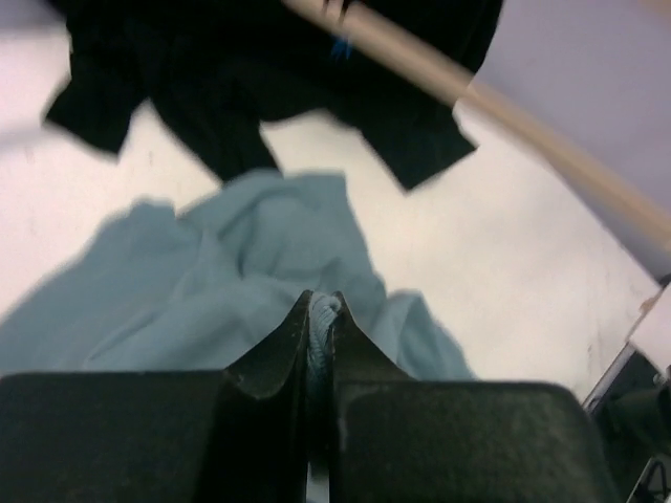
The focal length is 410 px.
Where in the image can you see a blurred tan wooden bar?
(545, 137)

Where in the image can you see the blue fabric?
(211,294)

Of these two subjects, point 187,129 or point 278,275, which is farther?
point 187,129

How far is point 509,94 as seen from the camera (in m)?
0.628

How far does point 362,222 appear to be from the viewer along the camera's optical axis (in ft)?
1.426

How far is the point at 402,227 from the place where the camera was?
17.69 inches

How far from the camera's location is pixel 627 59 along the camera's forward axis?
1.860 feet

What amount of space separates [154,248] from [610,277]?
542 mm

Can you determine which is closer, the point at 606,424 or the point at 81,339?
the point at 81,339

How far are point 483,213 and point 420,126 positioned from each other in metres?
0.133

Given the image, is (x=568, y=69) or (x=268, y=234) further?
(x=568, y=69)

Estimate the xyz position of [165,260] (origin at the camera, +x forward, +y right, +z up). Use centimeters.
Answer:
(33.0, -14.3, -0.5)

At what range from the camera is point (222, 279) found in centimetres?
32.8

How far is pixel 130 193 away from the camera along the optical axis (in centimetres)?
36.6

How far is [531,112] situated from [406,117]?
250 mm

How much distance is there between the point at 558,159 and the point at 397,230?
0.191 m

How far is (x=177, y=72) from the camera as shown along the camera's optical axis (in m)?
0.421

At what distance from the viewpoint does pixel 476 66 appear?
511 millimetres

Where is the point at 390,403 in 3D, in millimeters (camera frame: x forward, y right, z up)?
(38, 5, -14)
